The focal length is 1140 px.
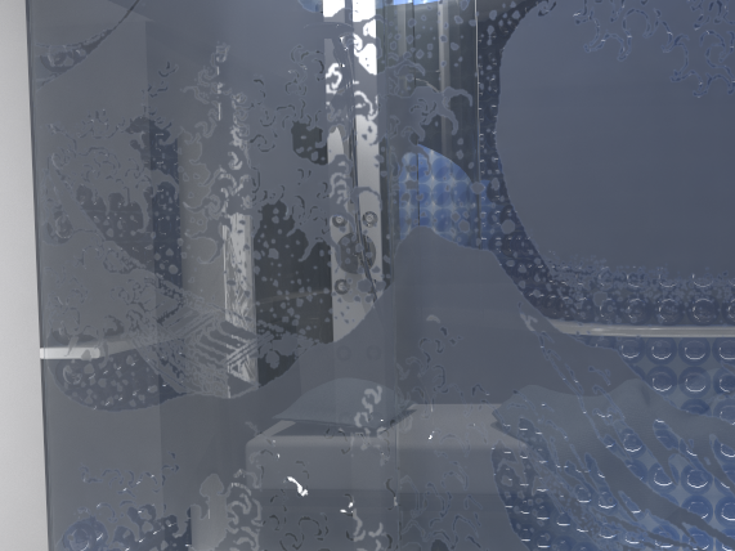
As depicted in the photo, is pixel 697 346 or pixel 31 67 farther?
pixel 31 67

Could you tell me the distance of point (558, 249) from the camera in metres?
2.99

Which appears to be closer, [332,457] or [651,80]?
[651,80]

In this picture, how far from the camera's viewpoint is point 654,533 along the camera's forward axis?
298 centimetres

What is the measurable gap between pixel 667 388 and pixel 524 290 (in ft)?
1.48

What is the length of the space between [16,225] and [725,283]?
78.1 inches

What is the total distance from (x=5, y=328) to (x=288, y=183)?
95cm

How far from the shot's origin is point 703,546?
2.95 m

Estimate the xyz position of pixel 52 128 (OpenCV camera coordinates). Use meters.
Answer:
(-0.89, -0.42, 3.27)

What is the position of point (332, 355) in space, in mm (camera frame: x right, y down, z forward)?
(-95, 221, 3143)

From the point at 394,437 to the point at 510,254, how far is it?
0.59 metres

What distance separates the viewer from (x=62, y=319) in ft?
10.8

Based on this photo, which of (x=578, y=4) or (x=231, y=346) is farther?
(x=231, y=346)

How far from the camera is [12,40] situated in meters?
3.30

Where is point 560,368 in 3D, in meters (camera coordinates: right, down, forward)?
(0.51, 0.25, 3.00)

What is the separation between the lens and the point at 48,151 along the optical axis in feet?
10.7

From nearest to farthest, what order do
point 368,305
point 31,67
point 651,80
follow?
point 651,80, point 368,305, point 31,67

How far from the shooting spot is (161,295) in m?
3.23

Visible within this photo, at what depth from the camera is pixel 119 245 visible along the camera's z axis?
3.24 meters

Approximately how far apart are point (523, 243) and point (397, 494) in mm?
763

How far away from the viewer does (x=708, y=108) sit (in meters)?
2.91

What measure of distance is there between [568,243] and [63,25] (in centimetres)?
154

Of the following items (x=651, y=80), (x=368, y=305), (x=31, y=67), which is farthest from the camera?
(x=31, y=67)
